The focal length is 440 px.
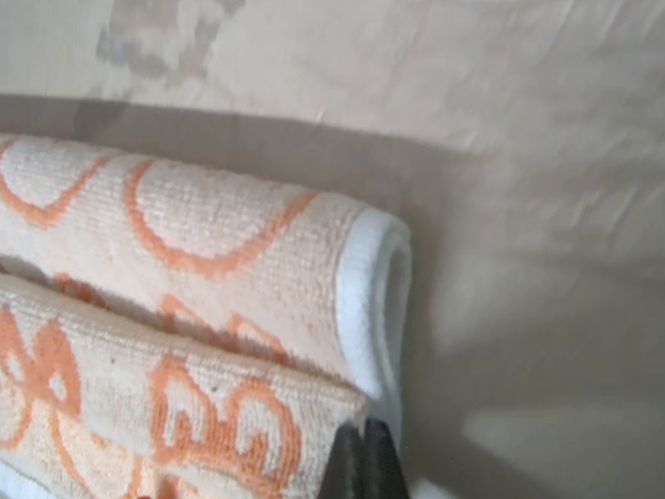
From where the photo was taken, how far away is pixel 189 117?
0.125 m

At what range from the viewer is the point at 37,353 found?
0.149 m

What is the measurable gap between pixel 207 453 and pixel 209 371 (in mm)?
20

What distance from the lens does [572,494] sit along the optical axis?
0.286ft

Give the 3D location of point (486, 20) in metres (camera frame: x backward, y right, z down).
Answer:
(-0.080, 0.030, -0.041)

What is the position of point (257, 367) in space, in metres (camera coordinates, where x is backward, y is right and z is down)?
(-0.108, -0.017, 0.025)

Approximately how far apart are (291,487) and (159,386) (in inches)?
1.67

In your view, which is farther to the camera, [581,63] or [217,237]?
[217,237]

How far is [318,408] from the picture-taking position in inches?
3.89

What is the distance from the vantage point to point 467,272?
0.091 meters

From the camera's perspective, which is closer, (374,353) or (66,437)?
(374,353)

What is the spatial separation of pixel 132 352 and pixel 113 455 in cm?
4.4

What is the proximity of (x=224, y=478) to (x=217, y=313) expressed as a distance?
0.127ft

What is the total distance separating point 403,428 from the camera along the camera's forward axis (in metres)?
0.105

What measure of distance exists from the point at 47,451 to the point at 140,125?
0.371 ft

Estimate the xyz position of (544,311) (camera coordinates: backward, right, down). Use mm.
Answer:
(-84, 41, 11)

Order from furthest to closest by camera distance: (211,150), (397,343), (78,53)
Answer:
(78,53), (211,150), (397,343)

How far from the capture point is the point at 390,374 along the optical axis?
0.096m

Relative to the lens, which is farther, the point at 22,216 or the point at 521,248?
the point at 22,216

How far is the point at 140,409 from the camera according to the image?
0.421ft

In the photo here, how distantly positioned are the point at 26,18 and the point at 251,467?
0.162 meters

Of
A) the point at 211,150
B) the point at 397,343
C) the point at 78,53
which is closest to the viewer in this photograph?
the point at 397,343

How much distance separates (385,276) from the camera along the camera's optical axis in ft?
0.286
